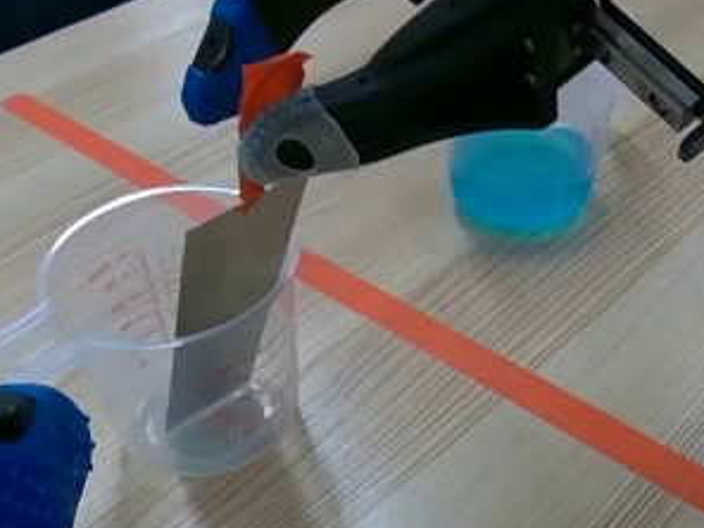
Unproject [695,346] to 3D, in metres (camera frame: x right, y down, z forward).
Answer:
(0.154, 0.037, 0.411)

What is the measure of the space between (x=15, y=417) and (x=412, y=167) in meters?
0.457

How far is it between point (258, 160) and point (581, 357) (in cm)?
22.0

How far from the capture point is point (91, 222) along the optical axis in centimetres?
36.7

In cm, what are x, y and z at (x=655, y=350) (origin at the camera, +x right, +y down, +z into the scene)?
(13.5, 3.9, 41.0)

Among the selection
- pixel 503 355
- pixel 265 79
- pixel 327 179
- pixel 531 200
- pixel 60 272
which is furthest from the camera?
pixel 327 179

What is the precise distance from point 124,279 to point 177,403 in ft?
0.246

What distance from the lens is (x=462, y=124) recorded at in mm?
238

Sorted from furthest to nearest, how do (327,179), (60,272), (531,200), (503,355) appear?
(327,179) → (531,200) → (503,355) → (60,272)

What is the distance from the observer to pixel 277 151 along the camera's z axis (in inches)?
9.48

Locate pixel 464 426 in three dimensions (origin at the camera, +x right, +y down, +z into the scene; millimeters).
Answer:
(47, 68, 383)

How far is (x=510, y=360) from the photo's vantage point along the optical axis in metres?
0.413

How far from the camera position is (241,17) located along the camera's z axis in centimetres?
25.0

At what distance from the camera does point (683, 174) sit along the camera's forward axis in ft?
1.711

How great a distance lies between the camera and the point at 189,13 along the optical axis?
0.745 m

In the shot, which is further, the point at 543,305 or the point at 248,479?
the point at 543,305

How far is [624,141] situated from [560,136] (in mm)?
121

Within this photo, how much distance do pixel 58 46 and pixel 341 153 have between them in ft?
1.747

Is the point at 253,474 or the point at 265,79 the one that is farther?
the point at 253,474

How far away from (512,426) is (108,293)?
0.173 metres

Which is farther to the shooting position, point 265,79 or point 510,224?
point 510,224

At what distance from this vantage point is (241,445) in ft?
1.195

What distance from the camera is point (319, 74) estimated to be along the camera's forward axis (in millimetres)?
648
